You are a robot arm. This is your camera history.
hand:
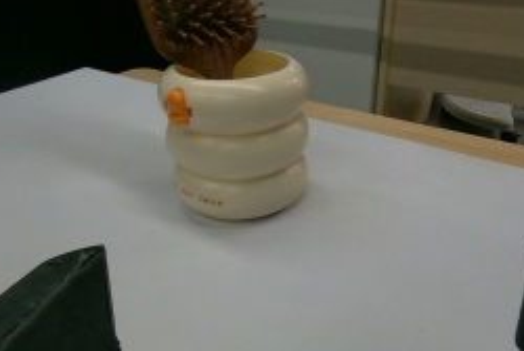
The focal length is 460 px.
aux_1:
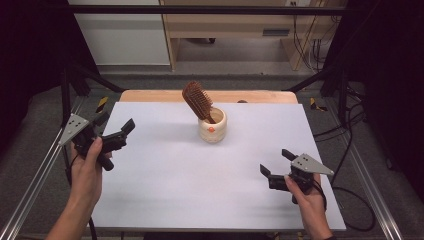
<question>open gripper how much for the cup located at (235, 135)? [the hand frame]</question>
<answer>9.4 centimetres</answer>
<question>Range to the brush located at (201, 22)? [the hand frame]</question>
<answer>29.6 centimetres</answer>
